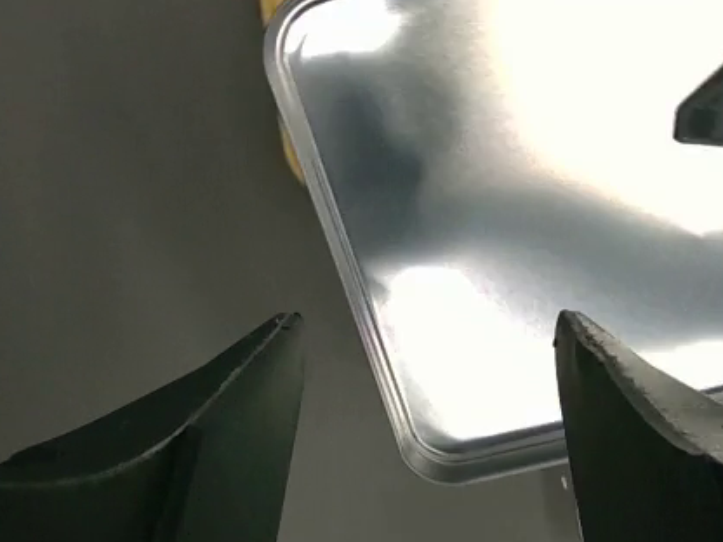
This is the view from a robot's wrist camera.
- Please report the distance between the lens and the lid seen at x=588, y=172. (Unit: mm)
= 223
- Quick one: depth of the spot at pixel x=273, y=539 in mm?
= 127
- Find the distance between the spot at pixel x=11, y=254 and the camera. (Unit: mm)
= 319
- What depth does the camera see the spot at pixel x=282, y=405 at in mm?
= 132
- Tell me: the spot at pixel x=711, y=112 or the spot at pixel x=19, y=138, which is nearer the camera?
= spot at pixel x=711, y=112
